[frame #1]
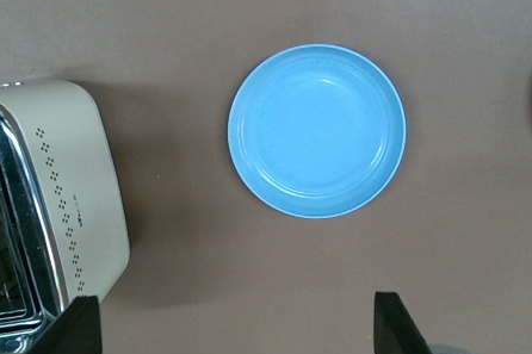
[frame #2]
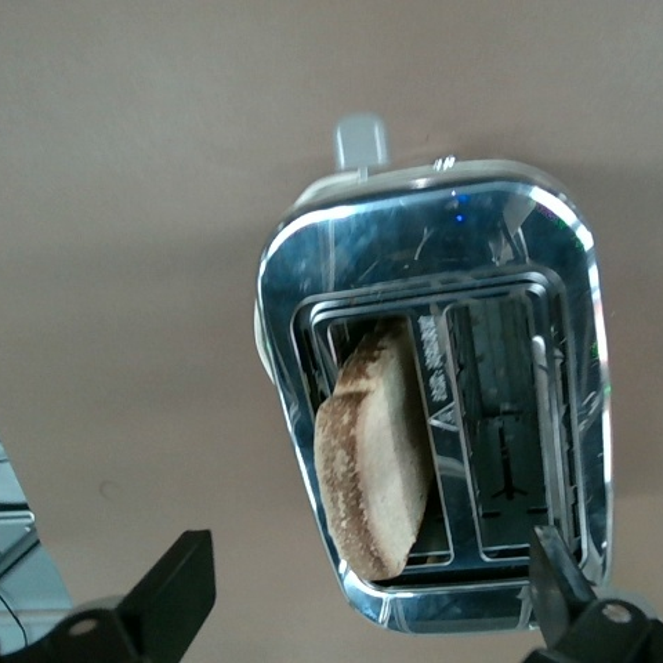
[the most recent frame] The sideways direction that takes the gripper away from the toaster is left.
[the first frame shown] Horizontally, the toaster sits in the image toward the left.
